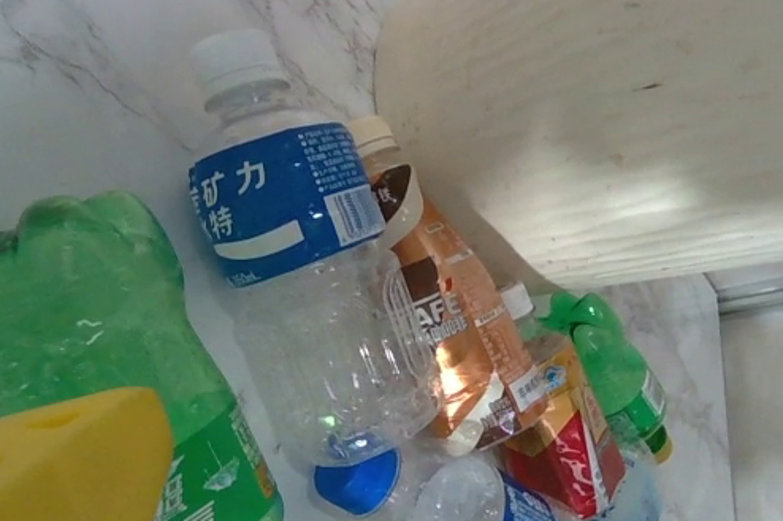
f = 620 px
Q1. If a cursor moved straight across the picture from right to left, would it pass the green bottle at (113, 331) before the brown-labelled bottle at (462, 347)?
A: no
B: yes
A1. A: no

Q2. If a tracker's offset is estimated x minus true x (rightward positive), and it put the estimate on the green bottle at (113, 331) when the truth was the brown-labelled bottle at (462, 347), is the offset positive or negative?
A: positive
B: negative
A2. B: negative

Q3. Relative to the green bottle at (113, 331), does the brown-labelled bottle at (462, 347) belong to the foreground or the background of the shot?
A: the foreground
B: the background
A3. B: the background

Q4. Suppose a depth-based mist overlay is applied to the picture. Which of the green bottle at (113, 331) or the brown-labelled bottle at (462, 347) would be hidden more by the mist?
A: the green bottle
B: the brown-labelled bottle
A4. B: the brown-labelled bottle

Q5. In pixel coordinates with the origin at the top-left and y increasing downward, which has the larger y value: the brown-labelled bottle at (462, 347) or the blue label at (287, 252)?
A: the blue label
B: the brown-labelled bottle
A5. B: the brown-labelled bottle

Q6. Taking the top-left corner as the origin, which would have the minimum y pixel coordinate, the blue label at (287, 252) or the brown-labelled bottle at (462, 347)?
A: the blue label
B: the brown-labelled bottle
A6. A: the blue label

